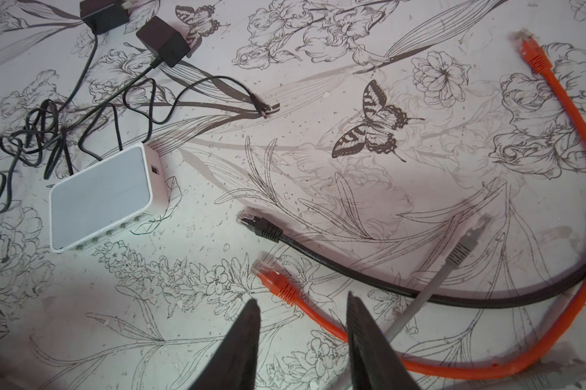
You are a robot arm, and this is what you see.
Prompt: If this photo were mirrored horizontally, which would appear on the left, the grey plug at x=471, y=236 or the black plug at x=260, y=225?
Response: The grey plug.

Prompt: If the gripper is at the image centre, which way, right or left, must it move in the image to get away from the white switch?
Response: Right.

Prompt: If a text caption were centered exactly between the grey plug at x=471, y=236 and the orange plug at x=275, y=280, on which side of the caption would the orange plug at x=275, y=280 be: right or left?
Response: Left.

Prompt: Tapping the white switch on its left edge sends it which way, toward the centre or away from the centre of the image?
Response: Toward the centre.

